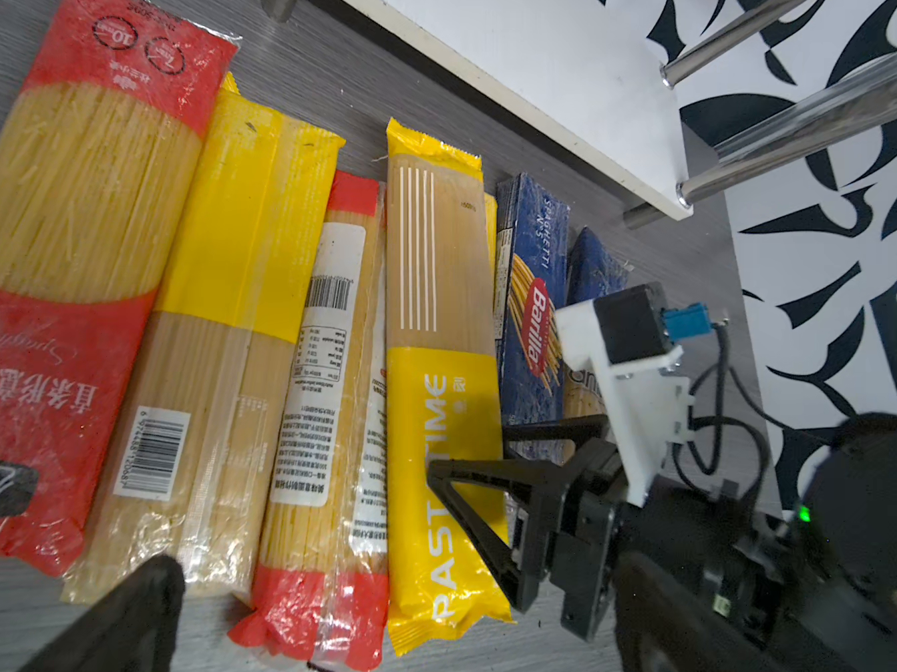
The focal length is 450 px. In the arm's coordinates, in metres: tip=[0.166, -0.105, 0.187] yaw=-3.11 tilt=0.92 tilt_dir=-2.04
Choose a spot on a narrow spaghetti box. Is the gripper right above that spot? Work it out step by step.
Narrow spaghetti box: at (532, 223)
Going straight down, the gripper lands at: (217, 529)
Error right in the image: about 0.244 m
Error up in the image: about 0.222 m
Image right, in the arm's axes = (cos(yaw), sin(yaw)) = (cos(-3.11), sin(-3.11)) = (-1.000, -0.032)
Image up, in the arm's axes = (-sin(yaw), cos(yaw)) = (0.032, -1.000)
Move = error right * image right + error up * image up = 0.244 * (-1.000, -0.032) + 0.222 * (0.032, -1.000) = (-0.237, -0.230) m
Target = tip + move = (0.166, -0.105) + (-0.237, -0.230) = (-0.071, -0.335) m
Distance to move = sqrt((-0.237)^2 + (-0.230)^2) = 0.330 m
Lined up (within 0.02 m)? 0.330 >= 0.02, so no
